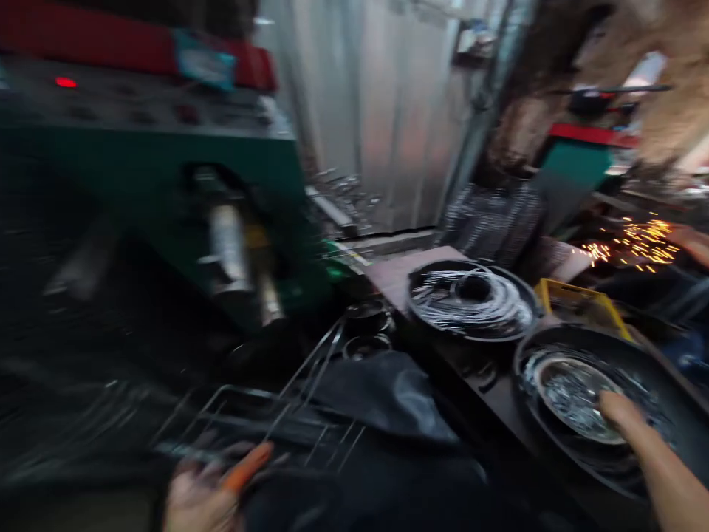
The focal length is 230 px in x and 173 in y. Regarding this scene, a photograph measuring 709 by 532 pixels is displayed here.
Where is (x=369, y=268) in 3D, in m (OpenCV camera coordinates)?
(0.062, 0.014, 0.903)

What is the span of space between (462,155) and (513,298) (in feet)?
4.21

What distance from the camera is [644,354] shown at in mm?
413

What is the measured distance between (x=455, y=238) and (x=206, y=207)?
109.3 centimetres

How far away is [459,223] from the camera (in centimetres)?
119.8

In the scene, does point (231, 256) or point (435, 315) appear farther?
point (435, 315)

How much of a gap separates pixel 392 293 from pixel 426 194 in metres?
1.10

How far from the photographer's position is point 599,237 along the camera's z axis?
4.193ft

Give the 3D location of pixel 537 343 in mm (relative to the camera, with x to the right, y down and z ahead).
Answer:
(481, 276, 515)

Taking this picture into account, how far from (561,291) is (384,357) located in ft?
4.91

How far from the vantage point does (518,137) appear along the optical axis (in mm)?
1475

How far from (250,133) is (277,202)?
17.9 centimetres

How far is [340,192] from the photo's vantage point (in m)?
0.77

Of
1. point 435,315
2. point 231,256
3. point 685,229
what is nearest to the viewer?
point 231,256

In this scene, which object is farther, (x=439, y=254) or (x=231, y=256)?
(x=439, y=254)

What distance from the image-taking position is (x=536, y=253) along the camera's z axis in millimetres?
1316

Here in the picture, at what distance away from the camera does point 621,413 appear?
269 millimetres

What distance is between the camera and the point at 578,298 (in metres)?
1.19

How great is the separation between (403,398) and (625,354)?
23.62 inches

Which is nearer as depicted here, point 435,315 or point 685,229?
point 435,315

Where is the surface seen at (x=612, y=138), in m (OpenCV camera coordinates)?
(1.218, -0.826, 0.858)

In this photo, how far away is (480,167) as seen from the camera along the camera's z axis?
1.40 m

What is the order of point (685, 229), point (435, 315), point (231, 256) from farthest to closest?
point (685, 229) → point (435, 315) → point (231, 256)
